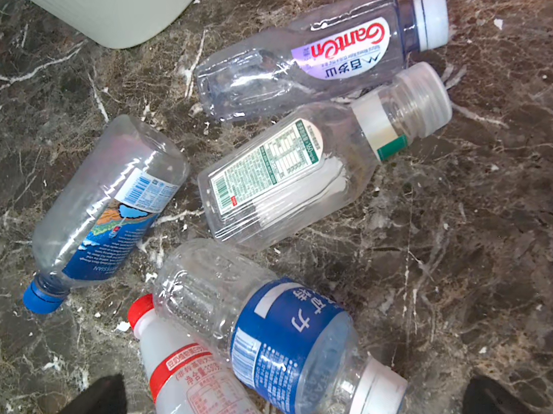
Question: Looking through the camera, which side of the purple-labelled bottle seen at (342, 50) does the blue-capped bottle seen at (131, 174) sit on, right or left?
1. right
2. left
Answer: 2.

Question: Going left to right through the image, is the purple-labelled bottle seen at (342, 50) the first of the purple-labelled bottle seen at (342, 50) and the blue-capped bottle seen at (131, 174) you would count?
1. no
2. yes
Answer: 1.

